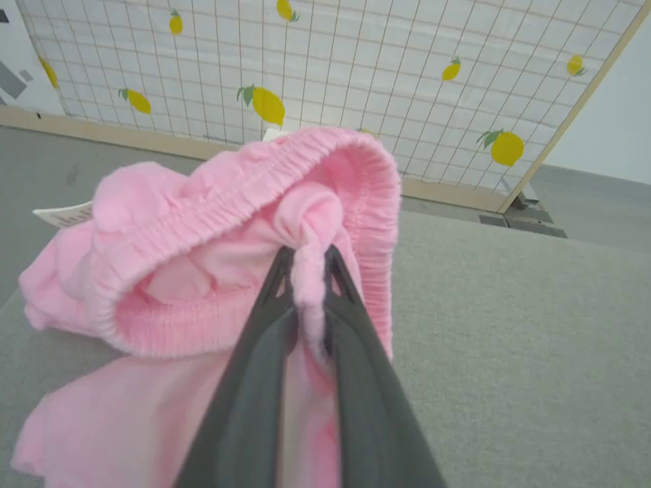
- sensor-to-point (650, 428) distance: 0.260 m
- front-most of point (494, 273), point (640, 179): point (494, 273)
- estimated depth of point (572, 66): 0.675 m
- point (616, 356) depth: 0.298 m
